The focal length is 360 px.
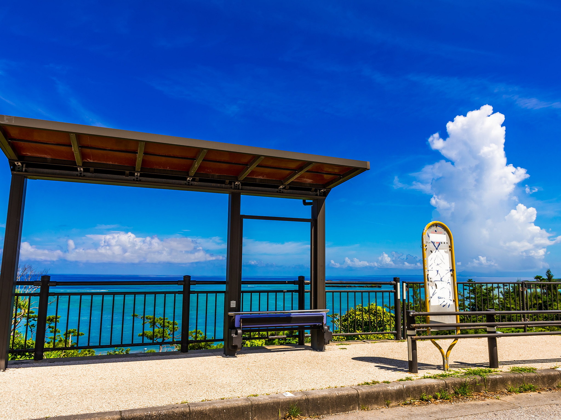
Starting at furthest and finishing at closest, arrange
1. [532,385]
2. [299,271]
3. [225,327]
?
[299,271] > [225,327] > [532,385]

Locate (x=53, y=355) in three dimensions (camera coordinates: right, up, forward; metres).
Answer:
(-4.40, -2.82, 7.07)

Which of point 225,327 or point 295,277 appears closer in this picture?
point 225,327

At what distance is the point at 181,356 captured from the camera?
6023mm

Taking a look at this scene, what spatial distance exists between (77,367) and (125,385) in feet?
4.60

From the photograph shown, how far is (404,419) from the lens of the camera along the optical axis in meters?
3.83

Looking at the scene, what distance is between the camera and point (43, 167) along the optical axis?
5562 mm

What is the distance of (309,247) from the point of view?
7.02 m

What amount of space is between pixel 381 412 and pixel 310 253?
3308 mm

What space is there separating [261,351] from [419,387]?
298cm

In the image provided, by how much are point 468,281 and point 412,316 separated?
390cm

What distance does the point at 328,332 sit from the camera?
647 cm

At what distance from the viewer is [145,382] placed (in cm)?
450

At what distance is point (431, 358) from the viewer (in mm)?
6047

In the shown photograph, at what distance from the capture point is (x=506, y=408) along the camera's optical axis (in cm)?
418

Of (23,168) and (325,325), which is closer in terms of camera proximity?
(23,168)

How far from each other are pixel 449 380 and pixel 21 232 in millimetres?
6313

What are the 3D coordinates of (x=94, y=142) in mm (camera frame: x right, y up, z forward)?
(-2553, 929, 5012)

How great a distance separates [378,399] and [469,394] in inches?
51.0

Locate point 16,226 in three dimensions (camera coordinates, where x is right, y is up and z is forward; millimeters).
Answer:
(-3780, -237, 5211)

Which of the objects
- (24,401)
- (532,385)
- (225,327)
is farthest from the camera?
(225,327)

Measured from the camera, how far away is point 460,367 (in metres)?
5.45

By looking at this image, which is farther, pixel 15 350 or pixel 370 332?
pixel 370 332
